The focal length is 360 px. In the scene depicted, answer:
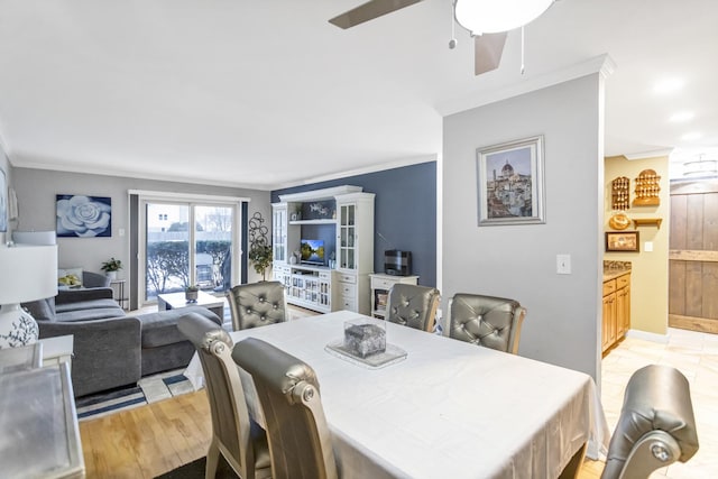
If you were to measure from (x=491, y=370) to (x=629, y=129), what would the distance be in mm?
3282

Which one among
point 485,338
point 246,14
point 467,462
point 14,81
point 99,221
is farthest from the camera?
point 99,221

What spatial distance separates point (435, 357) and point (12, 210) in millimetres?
5590

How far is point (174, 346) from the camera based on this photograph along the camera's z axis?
3297 millimetres

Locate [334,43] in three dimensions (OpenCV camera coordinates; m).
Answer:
(-0.13, -1.07, 1.94)

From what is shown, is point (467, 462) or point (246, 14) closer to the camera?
point (467, 462)

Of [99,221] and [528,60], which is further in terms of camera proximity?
[99,221]

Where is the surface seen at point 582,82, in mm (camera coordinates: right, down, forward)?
(1366, -958, 2178)

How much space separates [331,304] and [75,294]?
334 cm

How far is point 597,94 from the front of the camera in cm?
213

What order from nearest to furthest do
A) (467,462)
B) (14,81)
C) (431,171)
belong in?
1. (467,462)
2. (14,81)
3. (431,171)

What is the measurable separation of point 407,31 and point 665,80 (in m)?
1.87

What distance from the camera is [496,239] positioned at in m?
2.61

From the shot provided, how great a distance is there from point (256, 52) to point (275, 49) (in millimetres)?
118

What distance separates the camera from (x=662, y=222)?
4.36 metres

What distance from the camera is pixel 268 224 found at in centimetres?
780

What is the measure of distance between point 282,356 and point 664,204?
5.21 meters

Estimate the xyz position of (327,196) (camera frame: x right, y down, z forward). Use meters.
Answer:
(-0.55, -0.73, 6.11)

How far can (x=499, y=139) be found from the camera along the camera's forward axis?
2572mm

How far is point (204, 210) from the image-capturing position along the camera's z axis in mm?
7000

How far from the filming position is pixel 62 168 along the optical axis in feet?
17.7

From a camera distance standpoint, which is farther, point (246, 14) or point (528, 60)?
point (528, 60)

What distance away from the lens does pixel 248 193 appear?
24.5ft
